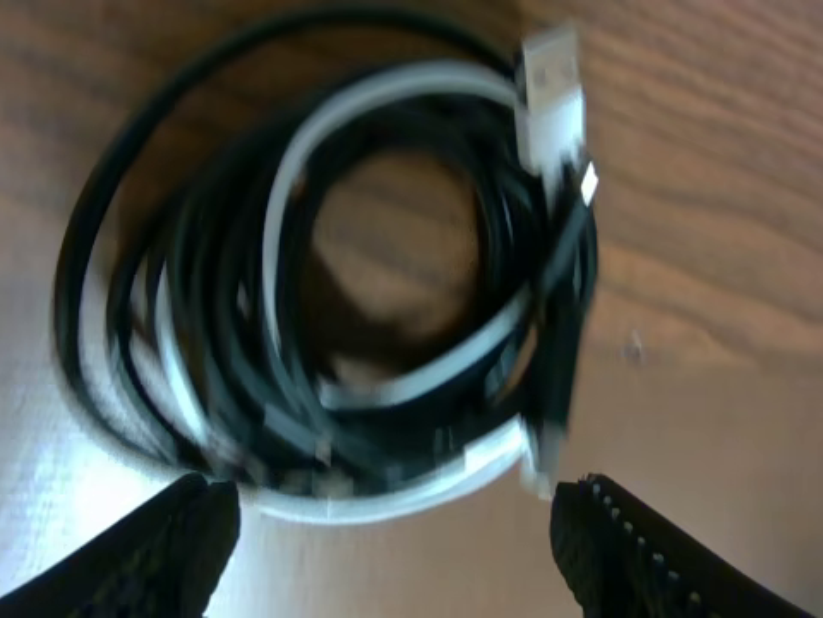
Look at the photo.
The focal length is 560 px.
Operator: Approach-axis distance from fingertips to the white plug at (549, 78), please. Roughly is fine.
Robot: 5 cm
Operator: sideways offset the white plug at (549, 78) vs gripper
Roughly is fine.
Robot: right by 3 cm
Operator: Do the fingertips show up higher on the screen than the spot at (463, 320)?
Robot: no
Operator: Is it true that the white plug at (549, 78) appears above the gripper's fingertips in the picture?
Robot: yes
